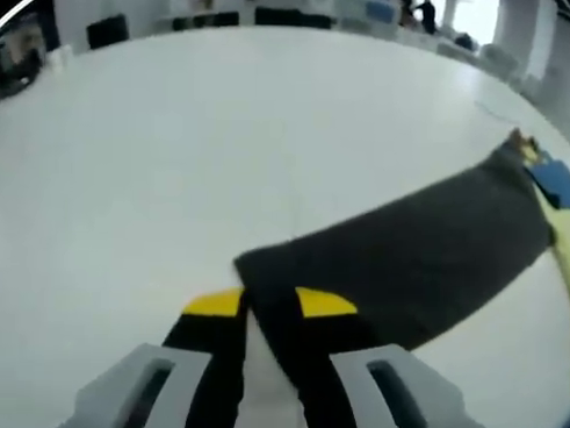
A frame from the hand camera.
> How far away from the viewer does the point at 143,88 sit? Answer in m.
I'd estimate 0.292 metres.
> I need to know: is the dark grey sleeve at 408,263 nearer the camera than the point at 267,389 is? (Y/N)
N
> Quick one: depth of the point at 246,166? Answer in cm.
Around 18.9 centimetres.
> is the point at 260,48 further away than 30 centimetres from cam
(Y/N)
Y
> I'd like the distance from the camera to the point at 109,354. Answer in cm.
It's about 9.1 centimetres away.
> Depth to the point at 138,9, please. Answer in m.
Maybe 1.411 metres.
